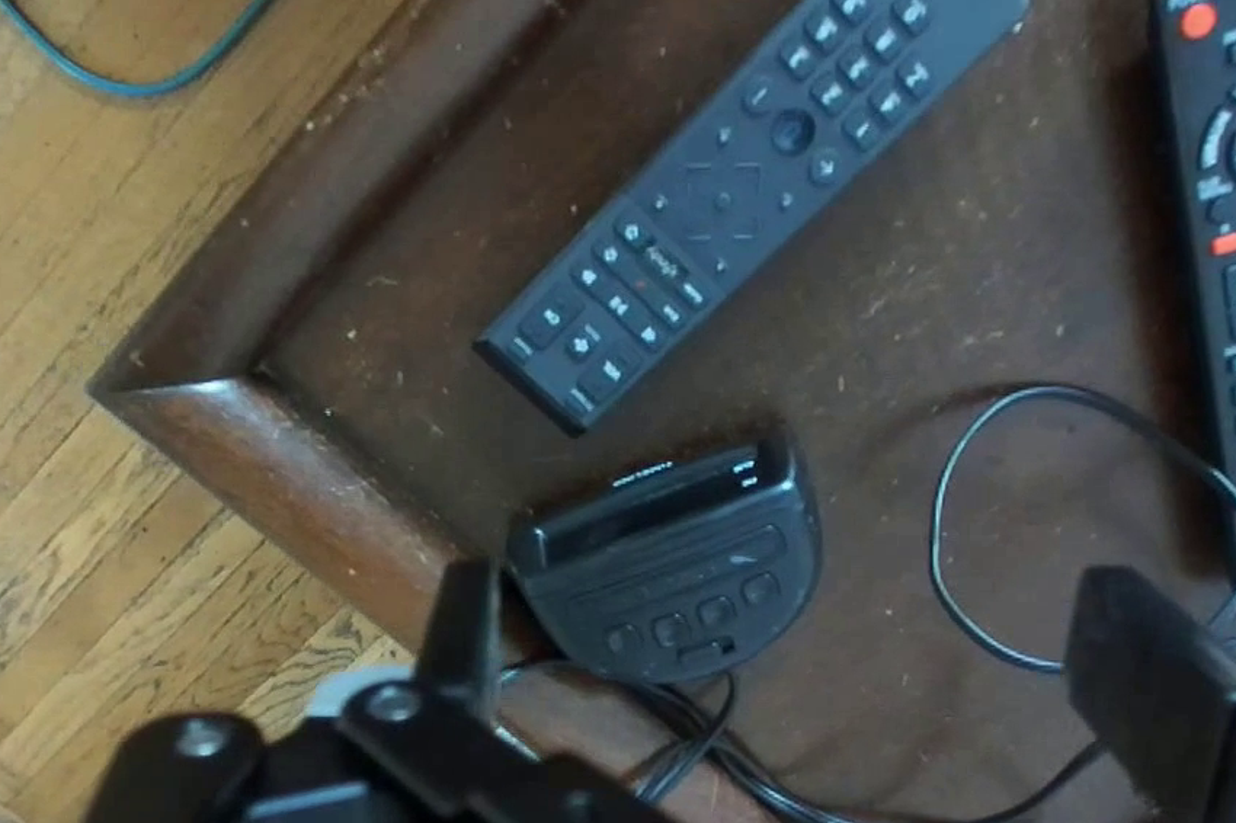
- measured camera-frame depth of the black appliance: 13 inches
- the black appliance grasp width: 4 inches
